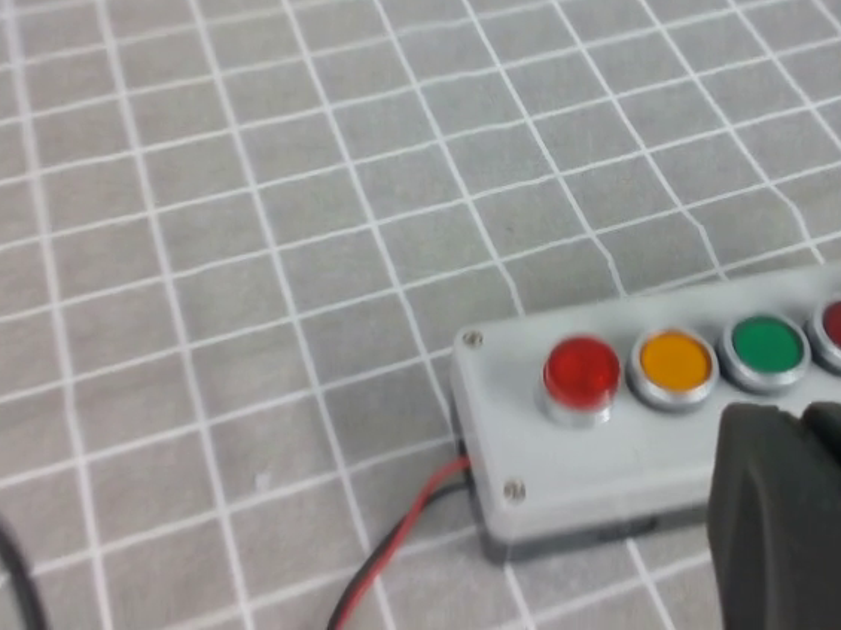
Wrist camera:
Tell me the width of the button at (762,350) in the real world. [cm]
Answer: 2.9 centimetres
How far back from the lens is the button at (762,350)? [cm]
Answer: 30.2 centimetres
